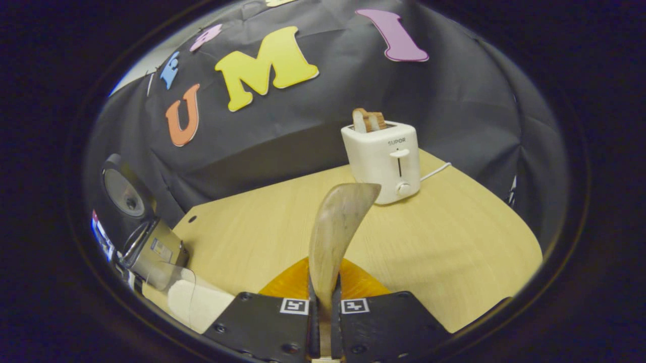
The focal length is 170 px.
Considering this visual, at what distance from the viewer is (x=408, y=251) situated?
222 mm

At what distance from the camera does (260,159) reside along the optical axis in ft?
1.856

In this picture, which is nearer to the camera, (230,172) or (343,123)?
(343,123)

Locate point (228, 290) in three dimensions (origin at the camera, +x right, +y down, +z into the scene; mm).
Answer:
(-179, 208, 237)

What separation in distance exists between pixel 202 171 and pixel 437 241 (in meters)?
0.882

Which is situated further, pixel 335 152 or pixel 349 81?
pixel 335 152

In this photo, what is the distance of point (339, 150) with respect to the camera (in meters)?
0.523

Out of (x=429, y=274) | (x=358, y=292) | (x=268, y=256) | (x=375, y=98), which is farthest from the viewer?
(x=375, y=98)

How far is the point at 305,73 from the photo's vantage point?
35.3 cm

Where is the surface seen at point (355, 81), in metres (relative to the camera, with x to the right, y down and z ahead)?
(0.097, -0.363, 0.349)

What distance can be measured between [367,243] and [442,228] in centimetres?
14.2

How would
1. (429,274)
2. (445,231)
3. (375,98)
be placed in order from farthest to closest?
(375,98) > (445,231) > (429,274)

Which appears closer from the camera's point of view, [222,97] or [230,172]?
[222,97]

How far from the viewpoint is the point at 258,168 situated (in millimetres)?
594

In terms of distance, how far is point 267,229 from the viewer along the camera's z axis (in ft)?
1.254

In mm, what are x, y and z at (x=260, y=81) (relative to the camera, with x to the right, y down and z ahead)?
(-194, -424, 388)

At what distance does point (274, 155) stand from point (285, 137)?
8.7cm

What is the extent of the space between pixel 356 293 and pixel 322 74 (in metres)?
0.532

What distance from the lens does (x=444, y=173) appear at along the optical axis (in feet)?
1.154

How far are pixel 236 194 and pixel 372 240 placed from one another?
2.127ft

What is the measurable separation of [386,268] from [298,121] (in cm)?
48.8

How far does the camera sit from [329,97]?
39.6 cm

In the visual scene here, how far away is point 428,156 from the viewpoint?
0.453 metres
